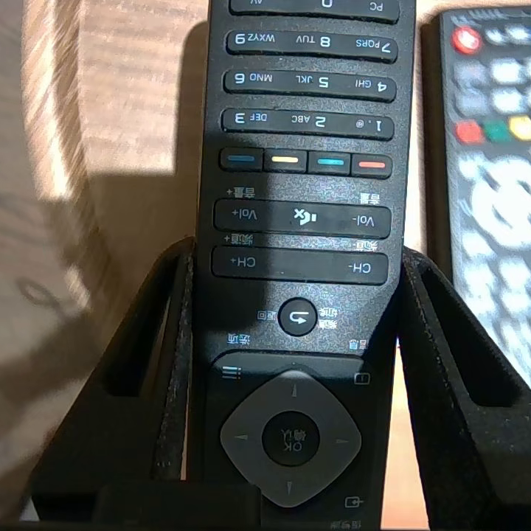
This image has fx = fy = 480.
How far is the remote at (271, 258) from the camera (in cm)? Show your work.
Real span ~ 3.9 cm
Endpoints: (195, 254), (400, 266)
Apparent span = sqrt((400 - 195)**2 + (266 - 254)**2) = 205 px
Depth = focal length * real span / apparent span = 480 * 3.9 / 205 = 9.1 cm
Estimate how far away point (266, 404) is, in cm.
9.0
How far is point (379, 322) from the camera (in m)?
0.091
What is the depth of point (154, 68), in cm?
18.2
